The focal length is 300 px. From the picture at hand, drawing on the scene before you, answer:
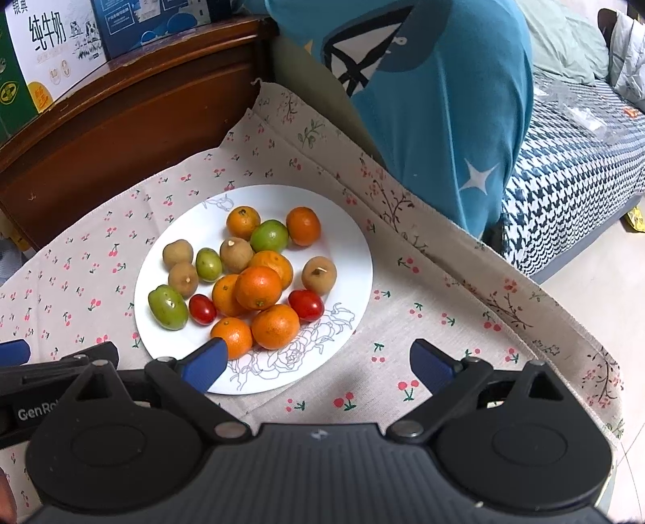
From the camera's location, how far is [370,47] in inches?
6.03

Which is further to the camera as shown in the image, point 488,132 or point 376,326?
point 376,326

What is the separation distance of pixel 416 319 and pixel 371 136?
13.7 centimetres

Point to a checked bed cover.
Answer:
(572,177)

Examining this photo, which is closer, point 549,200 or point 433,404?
point 433,404

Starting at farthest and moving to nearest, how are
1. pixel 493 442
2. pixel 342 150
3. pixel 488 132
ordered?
pixel 342 150
pixel 488 132
pixel 493 442

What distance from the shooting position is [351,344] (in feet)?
0.683

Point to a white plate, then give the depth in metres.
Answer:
(355,258), 0.241 metres

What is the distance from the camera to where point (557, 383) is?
6.3 centimetres

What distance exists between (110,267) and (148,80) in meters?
0.229

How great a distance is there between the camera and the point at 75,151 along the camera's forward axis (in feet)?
0.908

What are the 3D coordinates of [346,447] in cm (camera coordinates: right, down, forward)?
(0.6, 3.4, 5.1)

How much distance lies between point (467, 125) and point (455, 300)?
0.423ft

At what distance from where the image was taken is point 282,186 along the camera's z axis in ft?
0.974

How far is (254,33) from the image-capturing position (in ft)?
0.894

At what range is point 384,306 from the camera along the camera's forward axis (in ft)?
0.735

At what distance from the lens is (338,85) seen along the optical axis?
0.214 m

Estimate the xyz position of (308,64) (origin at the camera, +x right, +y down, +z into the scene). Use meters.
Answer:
(-0.010, -0.201, 0.244)

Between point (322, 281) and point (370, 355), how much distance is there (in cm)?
6.2
